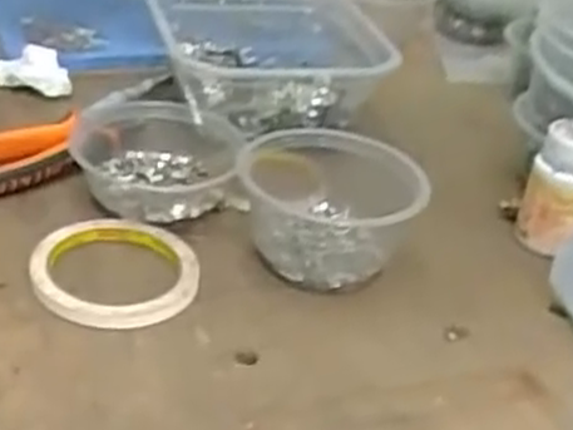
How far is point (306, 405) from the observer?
19.63 inches

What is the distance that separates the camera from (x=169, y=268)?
566 mm

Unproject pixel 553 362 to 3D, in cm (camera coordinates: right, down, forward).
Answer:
(15.2, 8.4, 55.8)

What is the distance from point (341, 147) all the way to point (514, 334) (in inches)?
6.23

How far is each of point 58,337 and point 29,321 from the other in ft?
0.069

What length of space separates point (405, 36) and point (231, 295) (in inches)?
19.00

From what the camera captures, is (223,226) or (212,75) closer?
(223,226)

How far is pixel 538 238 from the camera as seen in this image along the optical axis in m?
0.642

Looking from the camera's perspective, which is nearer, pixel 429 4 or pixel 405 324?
pixel 405 324

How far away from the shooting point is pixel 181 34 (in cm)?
77.4

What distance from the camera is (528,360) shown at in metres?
0.558

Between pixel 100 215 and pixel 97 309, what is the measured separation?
89mm

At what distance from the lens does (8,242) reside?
1.892ft

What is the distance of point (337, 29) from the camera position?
0.841 metres

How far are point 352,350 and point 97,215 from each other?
18.3 centimetres

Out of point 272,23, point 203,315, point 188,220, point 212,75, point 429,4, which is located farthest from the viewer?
point 429,4

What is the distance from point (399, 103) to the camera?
2.906 feet

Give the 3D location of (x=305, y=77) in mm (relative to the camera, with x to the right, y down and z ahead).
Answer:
(13, -99, 691)

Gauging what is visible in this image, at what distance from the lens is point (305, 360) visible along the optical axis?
0.531m

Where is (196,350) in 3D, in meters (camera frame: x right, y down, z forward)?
(-0.049, 0.074, 0.523)

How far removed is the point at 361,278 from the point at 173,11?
291mm

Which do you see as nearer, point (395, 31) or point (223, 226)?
point (223, 226)

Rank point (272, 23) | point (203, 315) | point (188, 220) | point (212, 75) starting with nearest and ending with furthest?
point (203, 315), point (188, 220), point (212, 75), point (272, 23)
